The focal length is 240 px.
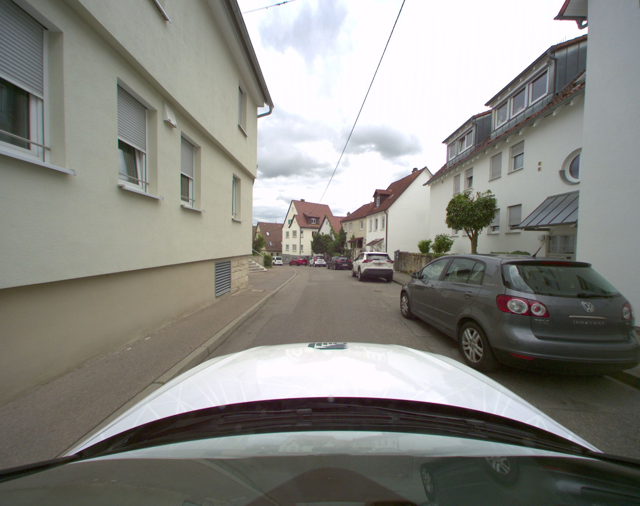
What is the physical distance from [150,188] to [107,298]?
190 centimetres

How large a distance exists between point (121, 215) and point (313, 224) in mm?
47207

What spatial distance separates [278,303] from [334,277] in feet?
26.9

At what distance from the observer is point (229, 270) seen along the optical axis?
24.8 ft

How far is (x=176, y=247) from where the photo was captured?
183 inches

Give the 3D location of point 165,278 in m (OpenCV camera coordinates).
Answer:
(-2.93, 0.49, 4.41)

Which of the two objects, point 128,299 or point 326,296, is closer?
point 128,299

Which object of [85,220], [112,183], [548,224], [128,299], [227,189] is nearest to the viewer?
[85,220]

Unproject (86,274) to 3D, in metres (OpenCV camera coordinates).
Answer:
(-2.83, 0.27, 2.85)

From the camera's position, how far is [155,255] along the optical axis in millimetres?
4070

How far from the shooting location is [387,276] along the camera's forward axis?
499 inches

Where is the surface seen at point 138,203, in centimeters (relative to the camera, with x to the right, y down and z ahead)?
(-287, -73, 369)

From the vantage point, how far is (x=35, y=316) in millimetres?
2425

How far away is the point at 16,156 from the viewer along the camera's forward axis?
2.33m

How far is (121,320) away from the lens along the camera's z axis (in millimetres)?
3457

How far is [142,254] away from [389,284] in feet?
34.6

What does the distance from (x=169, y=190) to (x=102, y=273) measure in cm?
197

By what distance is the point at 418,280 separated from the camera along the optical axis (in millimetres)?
5118

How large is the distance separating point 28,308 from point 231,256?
530 centimetres

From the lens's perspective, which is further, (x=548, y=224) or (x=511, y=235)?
(x=511, y=235)

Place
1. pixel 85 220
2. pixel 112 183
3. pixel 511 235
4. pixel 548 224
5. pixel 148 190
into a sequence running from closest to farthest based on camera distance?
pixel 85 220
pixel 112 183
pixel 148 190
pixel 548 224
pixel 511 235

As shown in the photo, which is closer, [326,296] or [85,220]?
[85,220]

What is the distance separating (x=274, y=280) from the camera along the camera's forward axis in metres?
12.6
